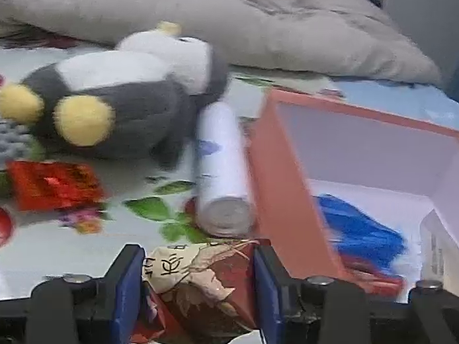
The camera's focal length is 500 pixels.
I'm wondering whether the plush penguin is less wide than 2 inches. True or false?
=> False
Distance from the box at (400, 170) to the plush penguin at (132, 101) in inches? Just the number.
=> 15.6
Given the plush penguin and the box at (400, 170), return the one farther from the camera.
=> box
